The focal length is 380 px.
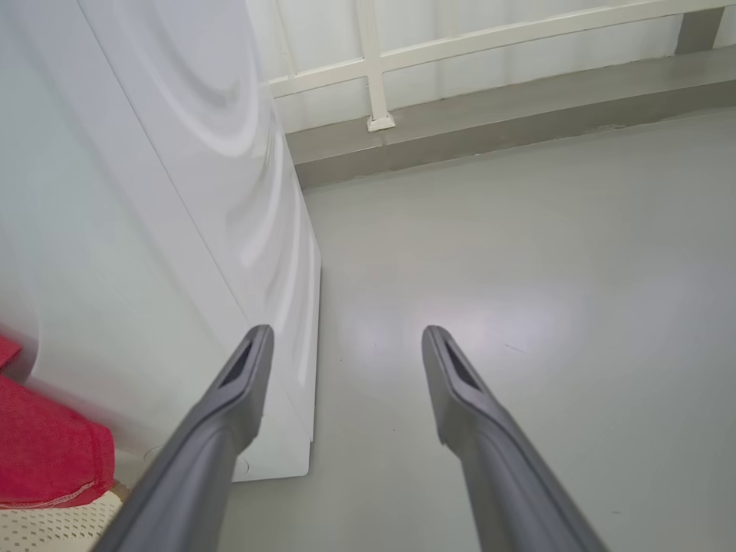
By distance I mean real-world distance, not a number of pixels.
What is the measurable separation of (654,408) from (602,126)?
711 mm

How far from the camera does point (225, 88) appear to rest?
1.081ft

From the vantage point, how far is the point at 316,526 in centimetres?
40.1

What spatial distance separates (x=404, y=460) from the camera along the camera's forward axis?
437mm

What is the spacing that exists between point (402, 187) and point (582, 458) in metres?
0.626

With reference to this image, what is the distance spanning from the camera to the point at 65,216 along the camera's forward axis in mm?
179

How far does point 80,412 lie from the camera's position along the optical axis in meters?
0.302

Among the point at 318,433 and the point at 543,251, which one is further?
the point at 543,251

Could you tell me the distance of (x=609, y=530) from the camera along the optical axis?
0.362 m

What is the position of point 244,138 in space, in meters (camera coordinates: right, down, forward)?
(-0.124, -0.138, 0.366)

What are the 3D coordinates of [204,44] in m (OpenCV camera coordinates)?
(-0.137, -0.194, 0.298)

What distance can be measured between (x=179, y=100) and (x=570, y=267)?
1.903ft

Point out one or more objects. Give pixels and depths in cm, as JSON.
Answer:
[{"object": "white railing", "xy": [374, 68], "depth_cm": 86.8}]

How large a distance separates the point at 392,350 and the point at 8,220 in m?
0.455

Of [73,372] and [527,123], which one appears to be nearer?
[73,372]

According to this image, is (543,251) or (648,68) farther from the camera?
(648,68)

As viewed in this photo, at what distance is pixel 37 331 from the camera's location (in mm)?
236

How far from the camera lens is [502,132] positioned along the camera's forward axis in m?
0.905
